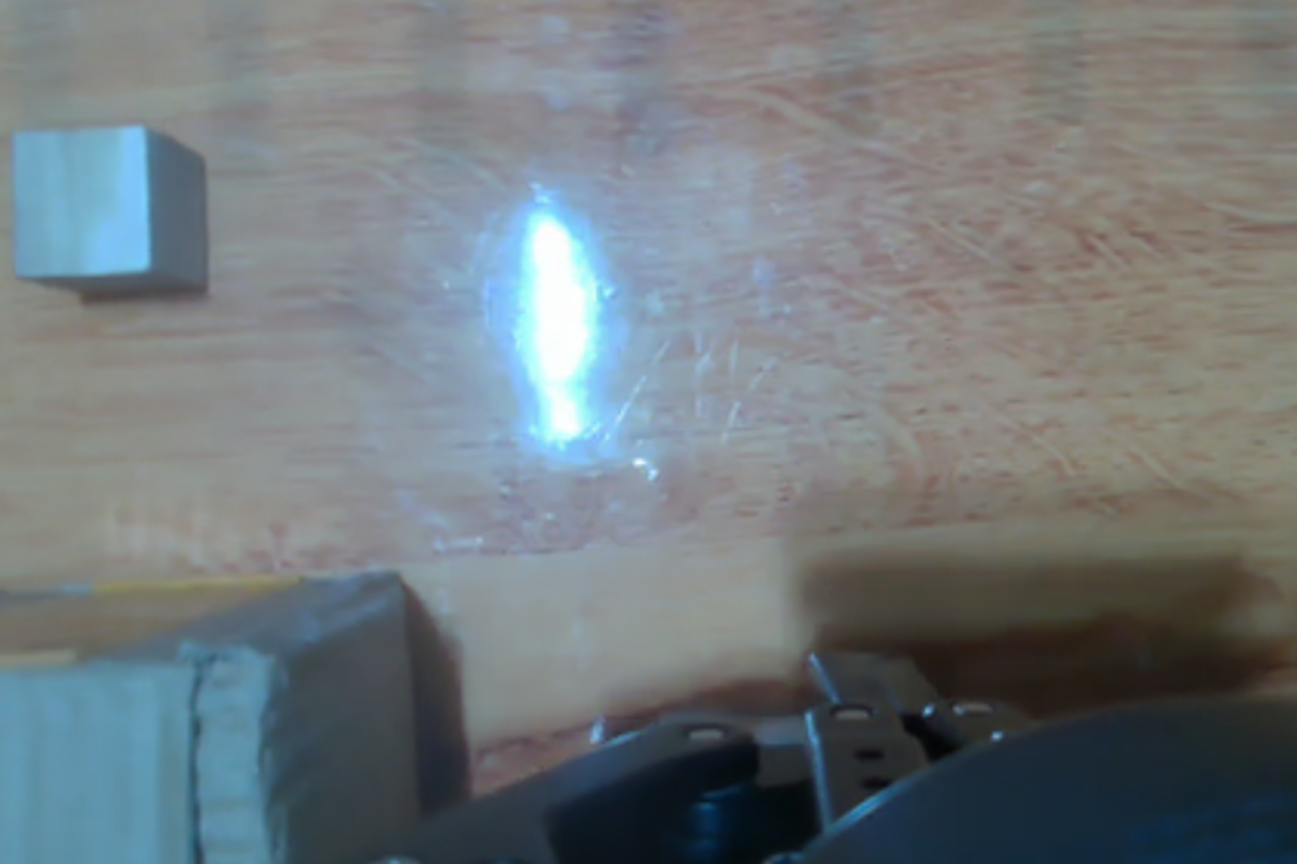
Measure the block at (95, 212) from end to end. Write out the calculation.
Real size ~ 3.8 cm
Edge pixels: (17, 216), (204, 208)
Size in the image = sqrt((204 - 17)**2 + (216 - 208)**2) = 187 px
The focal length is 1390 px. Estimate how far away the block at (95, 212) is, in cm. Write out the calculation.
Distance from the camera = focal length * real size / size in the image = 1390 * 3.8 / 187 = 28.2 cm
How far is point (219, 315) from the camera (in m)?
0.310
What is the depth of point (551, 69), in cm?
30.9
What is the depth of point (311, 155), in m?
0.311
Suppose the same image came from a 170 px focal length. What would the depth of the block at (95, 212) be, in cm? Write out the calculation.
Distance from the camera = focal length * real size / size in the image = 170 * 3.8 / 187 = 3.5 cm
